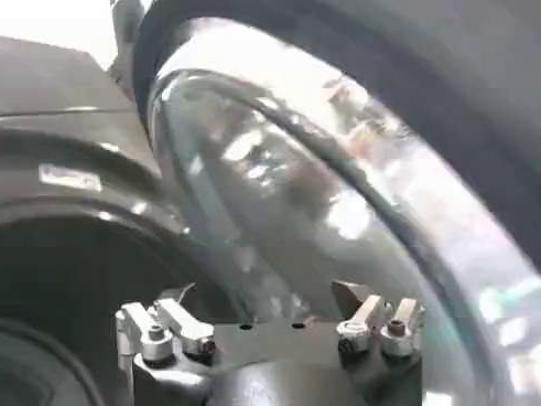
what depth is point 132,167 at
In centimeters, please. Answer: 44.9
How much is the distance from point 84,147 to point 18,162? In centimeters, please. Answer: 7.0
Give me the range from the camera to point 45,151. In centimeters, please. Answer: 39.0
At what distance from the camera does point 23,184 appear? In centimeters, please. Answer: 36.7
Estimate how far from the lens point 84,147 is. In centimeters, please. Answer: 41.6
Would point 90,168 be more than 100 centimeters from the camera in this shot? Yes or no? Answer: No.
